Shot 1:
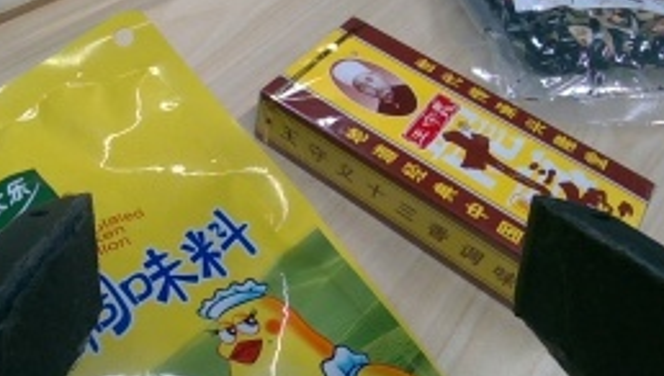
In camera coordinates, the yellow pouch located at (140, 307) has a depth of 13.5 cm.
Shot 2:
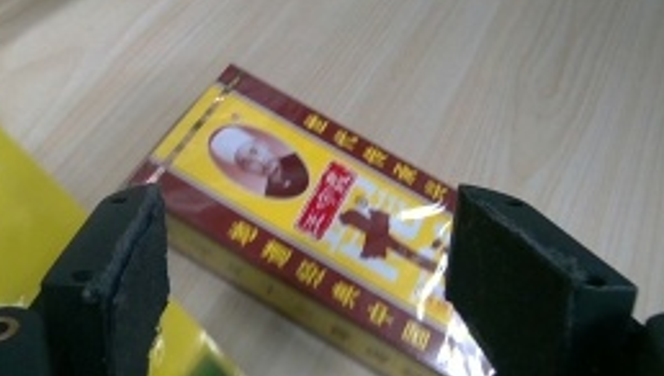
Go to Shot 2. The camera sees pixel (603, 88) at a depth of 27.6 cm.
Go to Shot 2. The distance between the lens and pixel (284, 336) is 16.8 cm.
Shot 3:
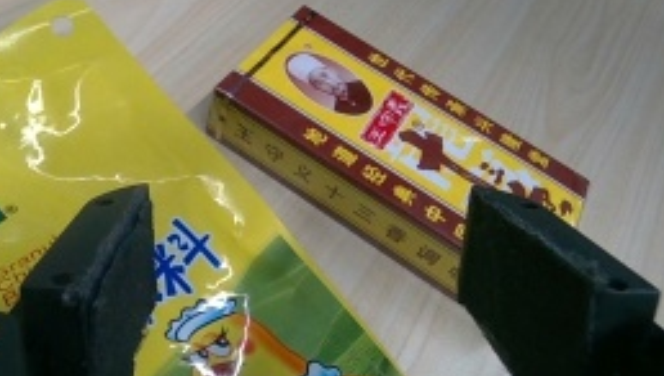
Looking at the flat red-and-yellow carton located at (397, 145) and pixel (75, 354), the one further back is the flat red-and-yellow carton located at (397, 145).
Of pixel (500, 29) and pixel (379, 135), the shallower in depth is pixel (379, 135).
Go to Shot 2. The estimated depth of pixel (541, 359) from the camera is 8.0 cm.
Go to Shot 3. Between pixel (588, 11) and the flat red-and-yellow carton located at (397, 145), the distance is 19.5 cm.
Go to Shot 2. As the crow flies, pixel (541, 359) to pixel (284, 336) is 10.0 cm.
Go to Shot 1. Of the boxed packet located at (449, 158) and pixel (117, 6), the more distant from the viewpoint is pixel (117, 6).
